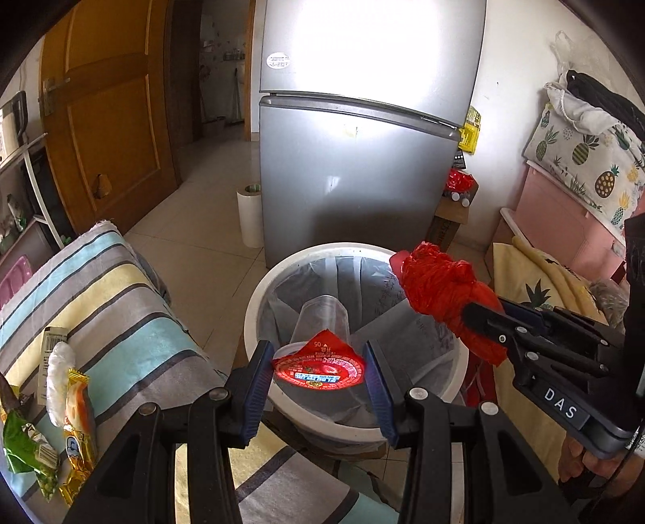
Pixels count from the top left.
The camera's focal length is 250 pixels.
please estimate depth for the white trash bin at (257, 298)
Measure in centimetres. Looks like 25.6cm.
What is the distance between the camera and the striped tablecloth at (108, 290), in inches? Estimated at 7.4in.
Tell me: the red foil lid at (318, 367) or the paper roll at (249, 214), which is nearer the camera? the red foil lid
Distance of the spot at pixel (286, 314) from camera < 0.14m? No
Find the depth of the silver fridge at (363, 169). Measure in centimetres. The silver fridge at (363, 169) sits about 53.5cm away.
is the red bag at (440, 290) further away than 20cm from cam No
